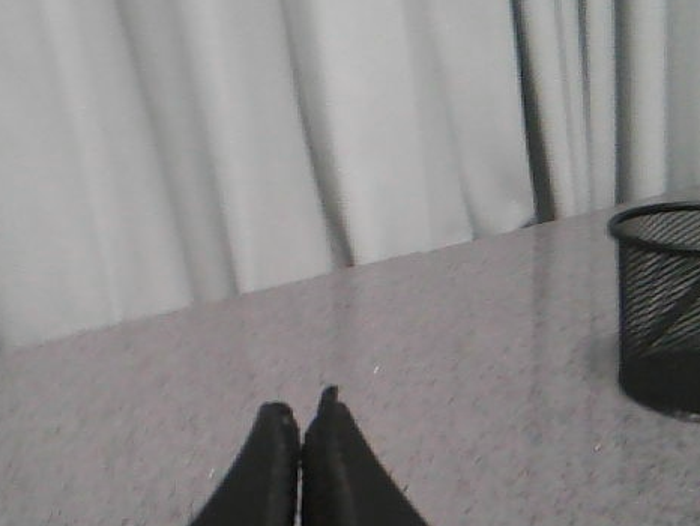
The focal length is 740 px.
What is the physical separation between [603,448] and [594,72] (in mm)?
507

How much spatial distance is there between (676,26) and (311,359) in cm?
59.0

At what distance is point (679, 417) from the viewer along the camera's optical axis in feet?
1.314

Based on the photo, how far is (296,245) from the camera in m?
0.649

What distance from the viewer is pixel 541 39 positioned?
731 millimetres

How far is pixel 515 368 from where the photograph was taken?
469mm

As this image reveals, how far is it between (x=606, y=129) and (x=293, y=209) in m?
0.375

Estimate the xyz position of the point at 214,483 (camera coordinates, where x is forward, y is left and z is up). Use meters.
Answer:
(0.375, 0.069, -0.111)

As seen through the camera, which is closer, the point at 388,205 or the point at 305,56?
the point at 305,56

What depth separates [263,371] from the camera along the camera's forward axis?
48.9cm

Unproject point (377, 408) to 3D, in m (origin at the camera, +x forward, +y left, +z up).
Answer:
(0.435, -0.016, -0.084)

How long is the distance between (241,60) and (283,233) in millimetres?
150

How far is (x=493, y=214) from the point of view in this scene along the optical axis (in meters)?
0.778

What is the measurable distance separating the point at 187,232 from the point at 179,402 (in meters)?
0.194

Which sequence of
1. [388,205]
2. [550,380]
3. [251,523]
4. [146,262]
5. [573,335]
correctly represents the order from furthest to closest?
1. [388,205]
2. [146,262]
3. [573,335]
4. [550,380]
5. [251,523]

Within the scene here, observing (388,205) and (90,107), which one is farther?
(388,205)

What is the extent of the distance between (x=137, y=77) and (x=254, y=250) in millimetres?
169

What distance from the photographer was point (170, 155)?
592 millimetres

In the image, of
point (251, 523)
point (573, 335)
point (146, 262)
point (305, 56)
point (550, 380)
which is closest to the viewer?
point (251, 523)

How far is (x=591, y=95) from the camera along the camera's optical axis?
78.9 centimetres

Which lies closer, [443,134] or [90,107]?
[90,107]

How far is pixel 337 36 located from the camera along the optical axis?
620mm

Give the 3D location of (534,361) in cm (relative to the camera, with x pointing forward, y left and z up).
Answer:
(47.7, -11.5, -6.2)
